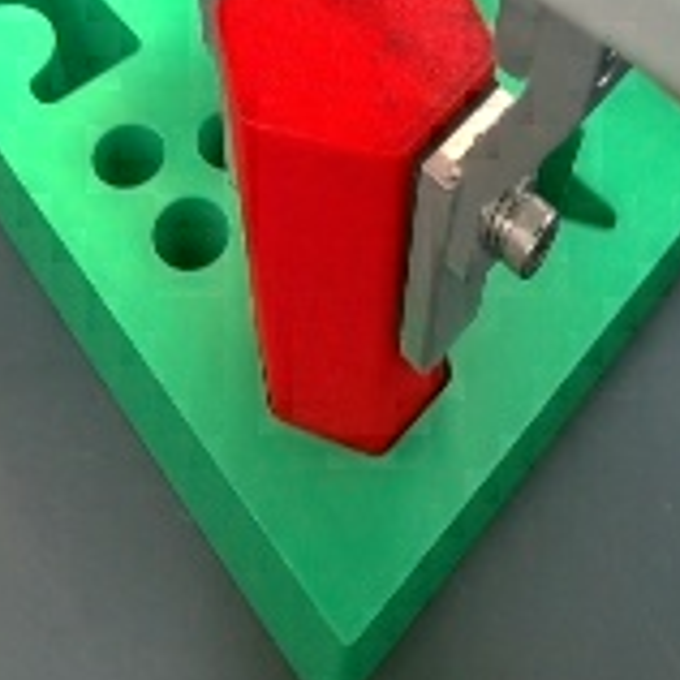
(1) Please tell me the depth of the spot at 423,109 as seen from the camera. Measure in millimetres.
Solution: 116 millimetres
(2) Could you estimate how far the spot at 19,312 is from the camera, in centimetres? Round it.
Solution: 24 centimetres
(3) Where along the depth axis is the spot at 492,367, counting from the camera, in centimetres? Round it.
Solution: 18 centimetres
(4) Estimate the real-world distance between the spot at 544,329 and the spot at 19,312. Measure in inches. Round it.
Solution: 7 inches
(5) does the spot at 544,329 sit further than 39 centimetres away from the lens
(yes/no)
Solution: no
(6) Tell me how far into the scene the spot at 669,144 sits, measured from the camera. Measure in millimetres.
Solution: 230 millimetres
